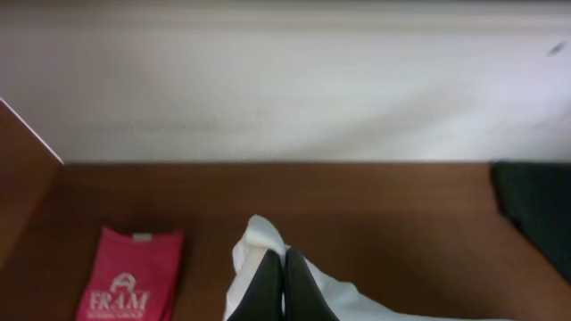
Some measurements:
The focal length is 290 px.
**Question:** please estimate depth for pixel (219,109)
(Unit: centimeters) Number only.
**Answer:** 60.7

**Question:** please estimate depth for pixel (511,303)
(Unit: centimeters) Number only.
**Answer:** 56.1

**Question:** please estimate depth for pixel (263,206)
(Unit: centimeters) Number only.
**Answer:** 67.4

